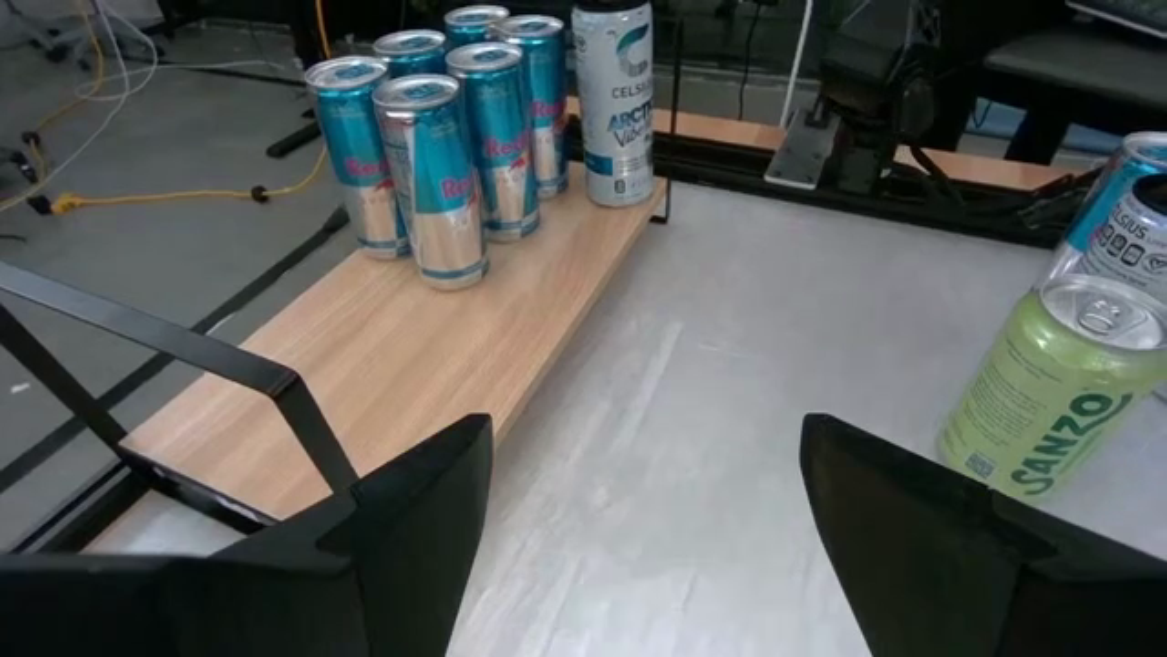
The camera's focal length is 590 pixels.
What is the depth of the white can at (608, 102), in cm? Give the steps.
Actual size ≈ 5.4 cm
Edge pixels: (581, 103), (652, 102)
Size in pixels = √((652 − 581)² + (103 − 102)²) = 71 px
Distance from the camera = focal length × actual size ÷ size in pixels = 590 × 5.4 ÷ 71 = 44.9 cm
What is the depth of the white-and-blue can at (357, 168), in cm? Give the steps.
Actual size ≈ 13.1 cm
Edge pixels: (343, 57), (369, 254)
Size in pixels = √((369 − 343)² + (254 − 57)²) = 199 px
Distance from the camera = focal length × actual size ÷ size in pixels = 590 × 13.1 ÷ 199 = 38.8 cm
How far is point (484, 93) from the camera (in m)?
0.385
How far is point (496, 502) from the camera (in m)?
0.344
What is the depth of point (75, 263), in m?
2.054
